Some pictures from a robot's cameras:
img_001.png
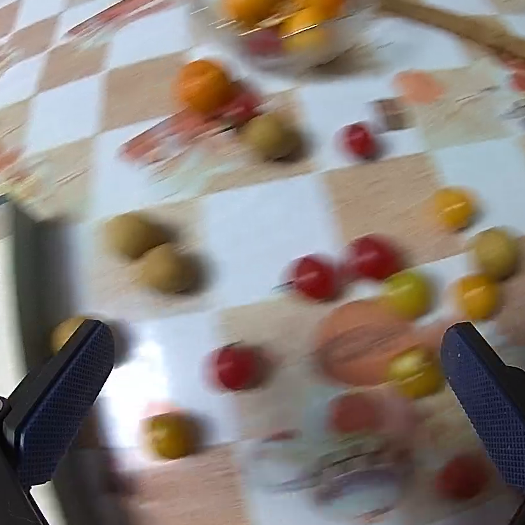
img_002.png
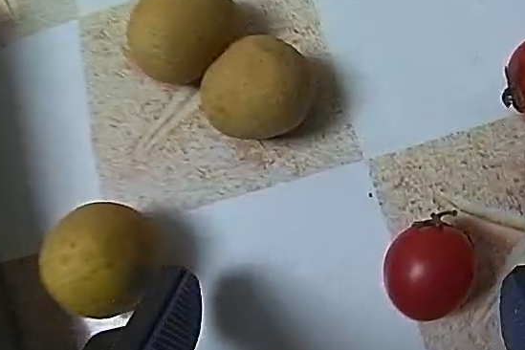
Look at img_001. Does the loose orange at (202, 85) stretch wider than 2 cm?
Yes.
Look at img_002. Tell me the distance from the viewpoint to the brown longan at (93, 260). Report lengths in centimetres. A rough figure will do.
~11 cm.
